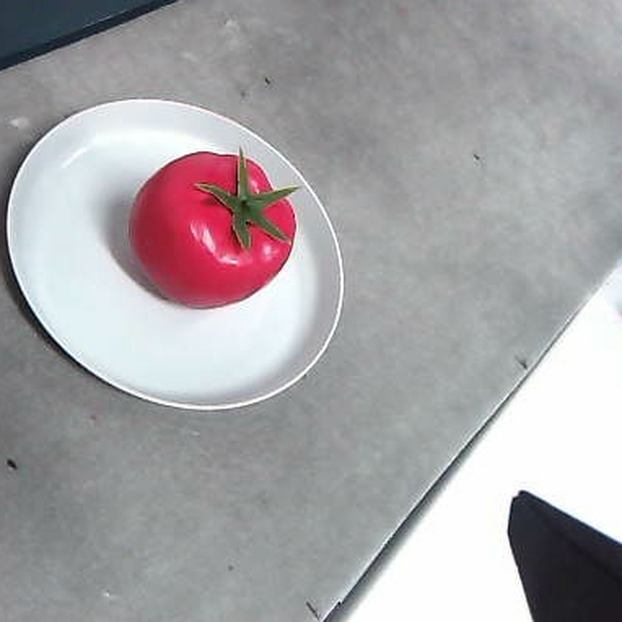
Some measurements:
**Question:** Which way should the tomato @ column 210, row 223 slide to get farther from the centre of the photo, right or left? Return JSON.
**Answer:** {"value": "left"}

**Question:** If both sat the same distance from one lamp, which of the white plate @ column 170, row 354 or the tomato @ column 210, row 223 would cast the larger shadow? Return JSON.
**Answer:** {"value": "the white plate"}

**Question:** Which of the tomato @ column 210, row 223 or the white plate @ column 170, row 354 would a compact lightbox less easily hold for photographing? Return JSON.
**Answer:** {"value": "the white plate"}

